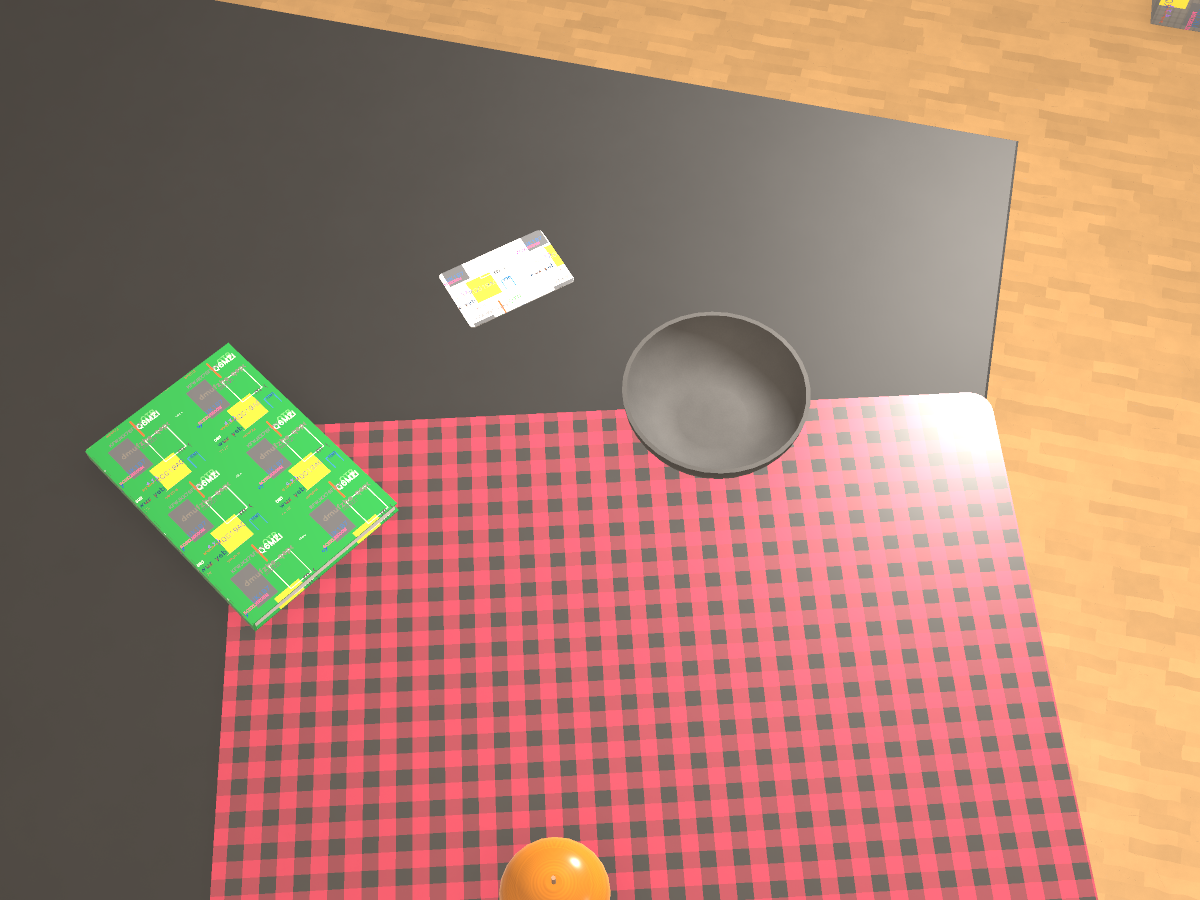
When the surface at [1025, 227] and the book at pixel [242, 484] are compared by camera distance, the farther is the surface at [1025, 227].
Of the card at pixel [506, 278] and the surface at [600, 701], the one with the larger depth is the card at pixel [506, 278].
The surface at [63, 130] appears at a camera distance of 118.2 cm.
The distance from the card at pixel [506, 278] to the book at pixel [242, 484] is 24.7 cm.
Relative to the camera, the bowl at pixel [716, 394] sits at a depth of 106.0 cm.
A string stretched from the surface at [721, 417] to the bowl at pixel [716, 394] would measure 1.9 cm.
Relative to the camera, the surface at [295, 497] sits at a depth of 101.1 cm.
